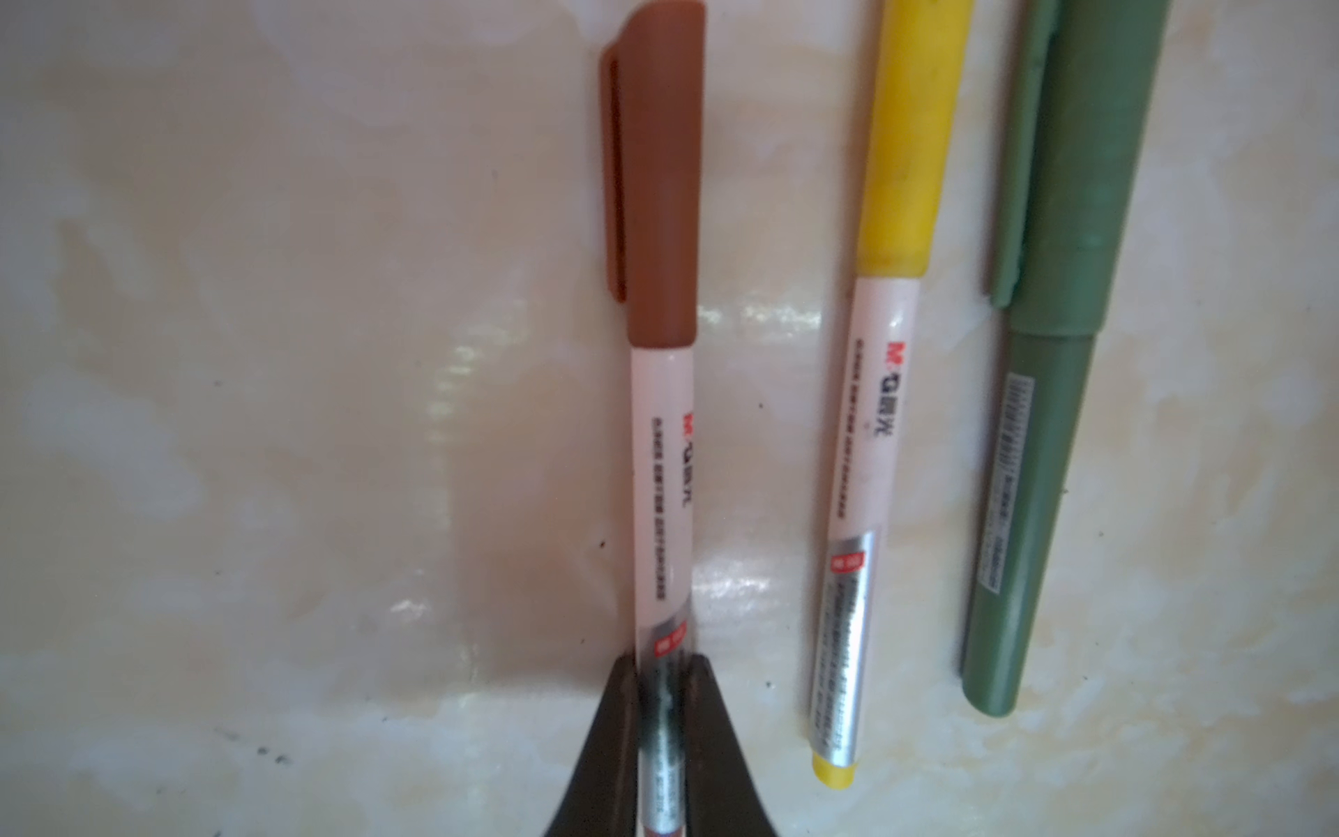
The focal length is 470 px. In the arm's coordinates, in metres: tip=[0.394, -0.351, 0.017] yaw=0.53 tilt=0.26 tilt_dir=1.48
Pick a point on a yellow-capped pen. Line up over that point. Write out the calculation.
Yellow-capped pen: at (923, 42)
Where the gripper would land: (654, 679)
Gap right in the image ~ 0.037 m
Gap up in the image ~ 0.103 m
Image right, in the arm's axes = (cos(yaw), sin(yaw)) = (cos(0.53), sin(0.53)) = (0.863, 0.506)
Image up, in the arm's axes = (-sin(yaw), cos(yaw)) = (-0.506, 0.863)
Move = gap right * image right + gap up * image up = 0.037 * (0.863, 0.506) + 0.103 * (-0.506, 0.863) = (-0.020, 0.108) m
Target = tip + move = (0.394, -0.351) + (-0.020, 0.108) = (0.374, -0.243) m
Length of the move = sqrt((-0.020)**2 + 0.108**2) = 0.110 m
Lined up to begin with (within 0.02 m)? 0.110 >= 0.02, so no
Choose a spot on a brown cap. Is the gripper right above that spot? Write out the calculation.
Brown cap: at (634, 97)
Where the gripper would land: (654, 679)
Gap right in the image ~ -0.004 m
Gap up in the image ~ 0.095 m
Image right, in the arm's axes = (cos(yaw), sin(yaw)) = (cos(0.53), sin(0.53)) = (0.863, 0.506)
Image up, in the arm's axes = (-sin(yaw), cos(yaw)) = (-0.506, 0.863)
Move = gap right * image right + gap up * image up = -0.004 * (0.863, 0.506) + 0.095 * (-0.506, 0.863) = (-0.052, 0.080) m
Target = tip + move = (0.394, -0.351) + (-0.052, 0.080) = (0.342, -0.271) m
Length of the move = sqrt((-0.052)**2 + 0.080**2) = 0.095 m
Lined up (within 0.02 m)? 0.095 >= 0.02, so no
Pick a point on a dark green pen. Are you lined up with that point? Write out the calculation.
Dark green pen: at (1090, 42)
Where the gripper would land: (654, 679)
Gap right in the image ~ 0.063 m
Gap up in the image ~ 0.104 m
Image right, in the arm's axes = (cos(yaw), sin(yaw)) = (cos(0.53), sin(0.53)) = (0.863, 0.506)
Image up, in the arm's axes = (-sin(yaw), cos(yaw)) = (-0.506, 0.863)
Move = gap right * image right + gap up * image up = 0.063 * (0.863, 0.506) + 0.104 * (-0.506, 0.863) = (0.002, 0.122) m
Target = tip + move = (0.394, -0.351) + (0.002, 0.122) = (0.396, -0.229) m
Length of the move = sqrt(0.002**2 + 0.122**2) = 0.122 m
Lined up (within 0.02 m)? 0.122 >= 0.02, so no
